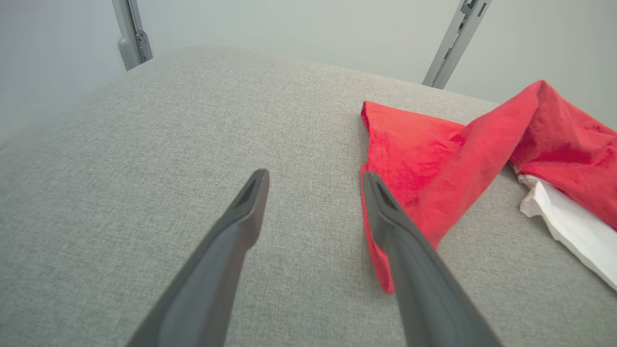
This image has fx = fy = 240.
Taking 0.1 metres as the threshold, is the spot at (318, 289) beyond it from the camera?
Yes.
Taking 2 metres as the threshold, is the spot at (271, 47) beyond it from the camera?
No.
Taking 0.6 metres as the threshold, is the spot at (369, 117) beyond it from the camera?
No.
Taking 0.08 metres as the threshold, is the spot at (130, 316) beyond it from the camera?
Yes.
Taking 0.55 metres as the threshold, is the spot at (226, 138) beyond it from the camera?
No.
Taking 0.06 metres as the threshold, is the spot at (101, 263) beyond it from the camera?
Yes.
